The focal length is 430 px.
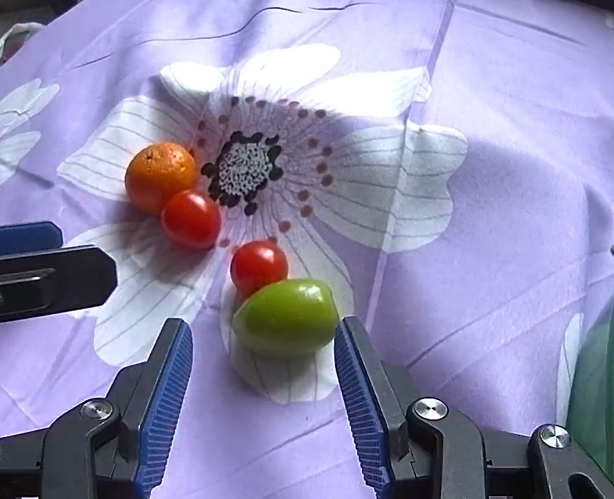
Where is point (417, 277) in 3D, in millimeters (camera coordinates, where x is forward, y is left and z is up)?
(184, -48, -13)

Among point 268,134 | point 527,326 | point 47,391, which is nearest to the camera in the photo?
point 527,326

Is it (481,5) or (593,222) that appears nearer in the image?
(593,222)

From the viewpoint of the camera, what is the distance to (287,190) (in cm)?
22.6

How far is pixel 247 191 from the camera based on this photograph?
233 mm

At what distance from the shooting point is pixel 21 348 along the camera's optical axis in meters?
0.180

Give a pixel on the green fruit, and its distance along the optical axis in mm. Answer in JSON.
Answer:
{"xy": [285, 319], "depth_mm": 168}

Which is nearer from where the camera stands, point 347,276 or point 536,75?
point 347,276

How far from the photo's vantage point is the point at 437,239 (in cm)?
19.0

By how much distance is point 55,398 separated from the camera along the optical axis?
169 mm

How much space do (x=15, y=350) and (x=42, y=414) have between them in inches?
1.54

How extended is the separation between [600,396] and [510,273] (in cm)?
7.0

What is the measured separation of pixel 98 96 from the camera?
1.005 ft

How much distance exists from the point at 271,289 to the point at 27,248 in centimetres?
11.9

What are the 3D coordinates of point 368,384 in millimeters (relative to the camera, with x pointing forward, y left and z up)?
(90, -14, -29)

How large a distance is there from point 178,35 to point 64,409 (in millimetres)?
323

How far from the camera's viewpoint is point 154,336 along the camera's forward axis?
198mm

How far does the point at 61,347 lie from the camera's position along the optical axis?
7.36 inches
